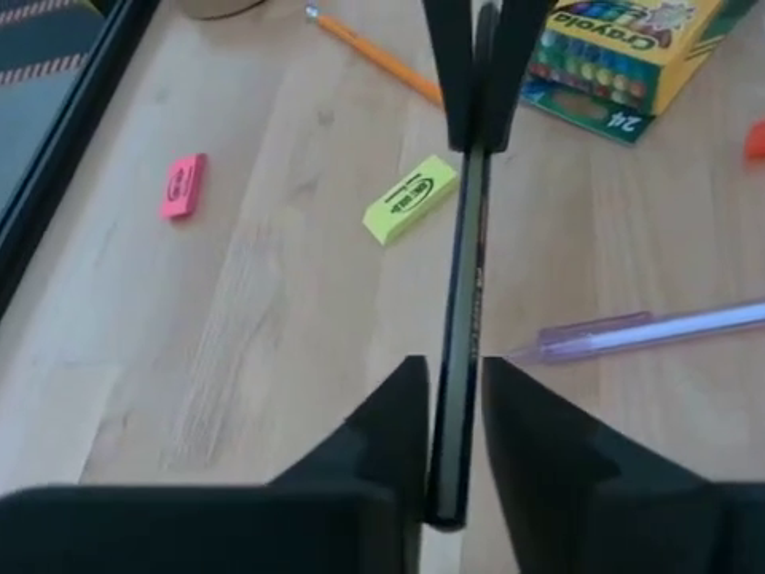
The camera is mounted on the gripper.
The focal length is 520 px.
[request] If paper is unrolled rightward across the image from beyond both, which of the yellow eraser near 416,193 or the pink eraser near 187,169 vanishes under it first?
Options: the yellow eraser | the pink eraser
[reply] the pink eraser
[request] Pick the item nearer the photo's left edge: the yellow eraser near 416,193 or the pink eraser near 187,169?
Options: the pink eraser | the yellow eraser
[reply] the pink eraser
